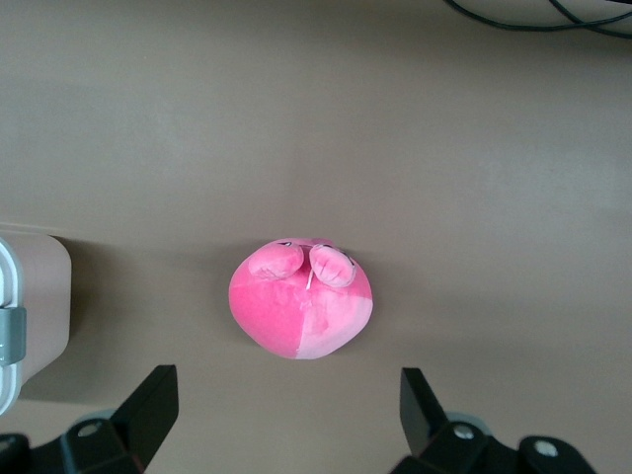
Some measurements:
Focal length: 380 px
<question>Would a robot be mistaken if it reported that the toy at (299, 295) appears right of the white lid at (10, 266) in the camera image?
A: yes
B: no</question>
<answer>B</answer>
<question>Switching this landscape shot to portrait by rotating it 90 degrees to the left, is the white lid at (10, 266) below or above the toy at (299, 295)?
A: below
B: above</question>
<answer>A</answer>
